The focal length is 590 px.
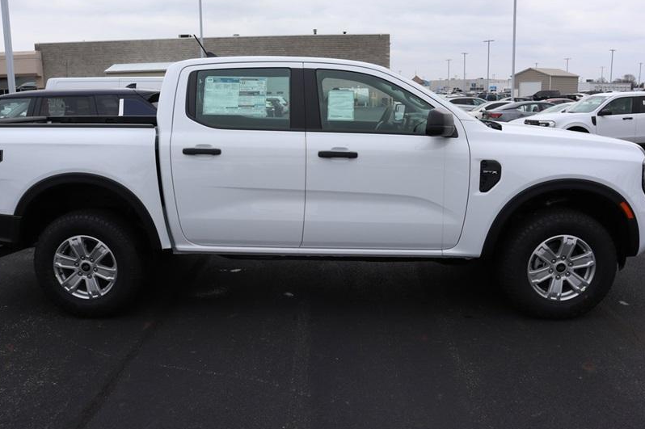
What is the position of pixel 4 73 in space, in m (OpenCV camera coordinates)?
(-21.05, -9.36, 38.66)

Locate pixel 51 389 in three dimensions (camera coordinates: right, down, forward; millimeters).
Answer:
(-1604, 1032, 3487)

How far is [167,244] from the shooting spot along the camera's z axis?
4431 mm

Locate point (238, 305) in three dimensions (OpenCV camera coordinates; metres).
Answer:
(-0.68, 0.75, 4.83)

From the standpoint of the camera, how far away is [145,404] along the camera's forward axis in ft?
10.9

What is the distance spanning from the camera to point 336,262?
603 cm

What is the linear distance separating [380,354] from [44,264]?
259cm

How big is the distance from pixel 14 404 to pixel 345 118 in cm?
278

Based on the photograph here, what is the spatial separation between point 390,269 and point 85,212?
289 cm

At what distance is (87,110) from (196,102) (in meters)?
5.21

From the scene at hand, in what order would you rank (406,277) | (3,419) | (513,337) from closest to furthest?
1. (3,419)
2. (513,337)
3. (406,277)

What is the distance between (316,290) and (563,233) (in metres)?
2.07

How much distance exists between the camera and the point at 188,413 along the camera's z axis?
3.23m

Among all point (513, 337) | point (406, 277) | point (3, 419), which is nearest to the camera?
point (3, 419)

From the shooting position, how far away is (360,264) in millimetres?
6024

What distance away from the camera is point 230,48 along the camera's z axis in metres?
38.6

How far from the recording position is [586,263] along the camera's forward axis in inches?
174

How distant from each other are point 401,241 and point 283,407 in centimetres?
160

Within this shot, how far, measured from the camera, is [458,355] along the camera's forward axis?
12.9ft

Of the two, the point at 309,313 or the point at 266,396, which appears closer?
the point at 266,396

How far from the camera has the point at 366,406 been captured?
10.8 ft

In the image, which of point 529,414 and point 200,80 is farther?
point 200,80

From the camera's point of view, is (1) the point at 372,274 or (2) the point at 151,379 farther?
(1) the point at 372,274
